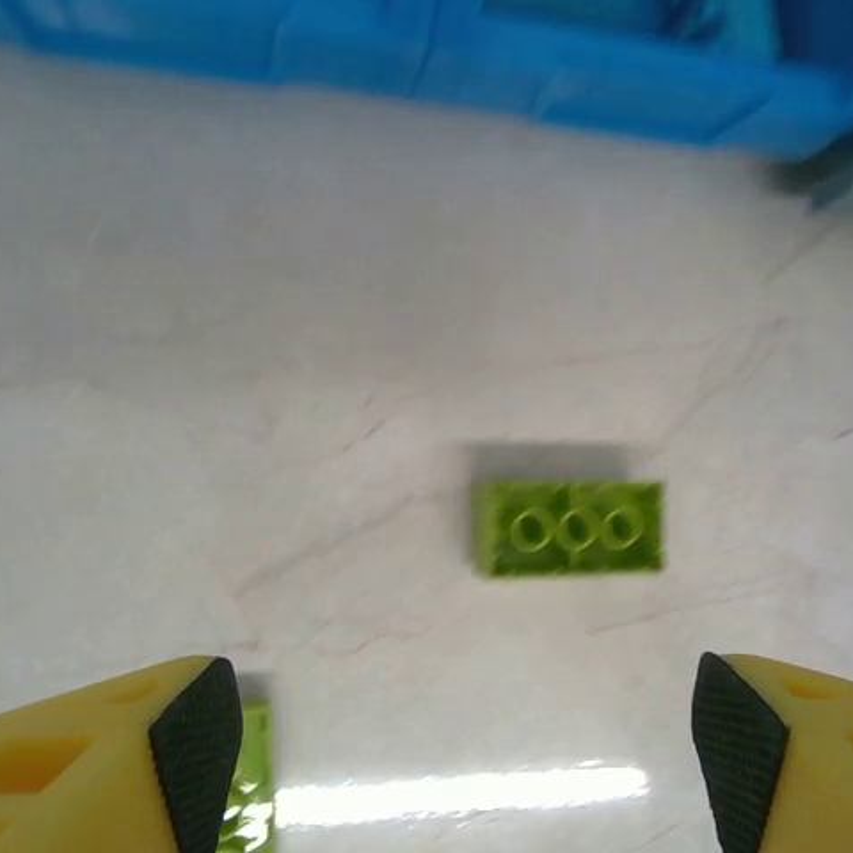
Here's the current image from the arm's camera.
i need the depth for the glossy lime brick @ (539, 528)
Measure in meters. Reply in plain English. Measured from the camera, the glossy lime brick @ (539, 528) is 0.232 m away.
How much jaw opening does the glossy lime brick @ (539, 528) require? Measure in meters. Reply in plain English. For the glossy lime brick @ (539, 528), the width is 0.030 m.
How far off is the blue bin @ (555, 63) from whoever took this picture? Measure in meters. Reply in plain English. The range from the camera to the blue bin @ (555, 63) is 0.205 m.
